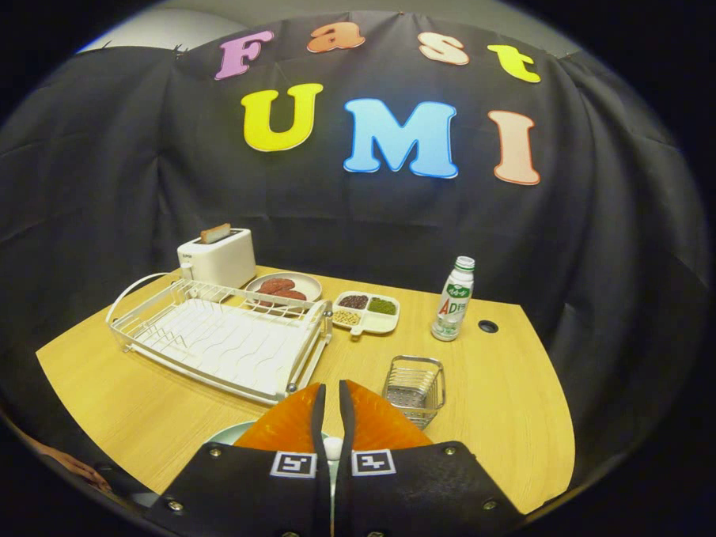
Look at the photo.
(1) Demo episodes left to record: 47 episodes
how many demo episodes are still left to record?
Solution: There are 47 episodes left to record.
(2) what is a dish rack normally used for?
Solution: It holds washed dishes while they drain and dry.
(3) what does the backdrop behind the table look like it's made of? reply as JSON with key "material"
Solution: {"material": "fabric"}
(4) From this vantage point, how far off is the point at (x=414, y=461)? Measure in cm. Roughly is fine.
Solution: 6 cm
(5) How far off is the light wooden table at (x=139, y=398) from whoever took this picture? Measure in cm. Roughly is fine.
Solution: 25 cm
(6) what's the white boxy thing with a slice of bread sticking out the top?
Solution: a toaster
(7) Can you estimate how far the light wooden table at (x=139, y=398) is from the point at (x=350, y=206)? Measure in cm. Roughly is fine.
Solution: 79 cm
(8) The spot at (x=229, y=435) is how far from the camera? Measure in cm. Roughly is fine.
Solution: 21 cm
